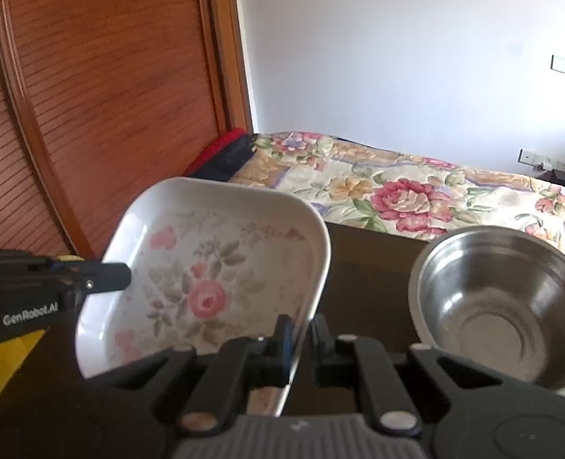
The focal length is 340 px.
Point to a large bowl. column 505, row 299
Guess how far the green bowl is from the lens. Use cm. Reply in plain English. I can't answer that: there isn't a green bowl in the photo.
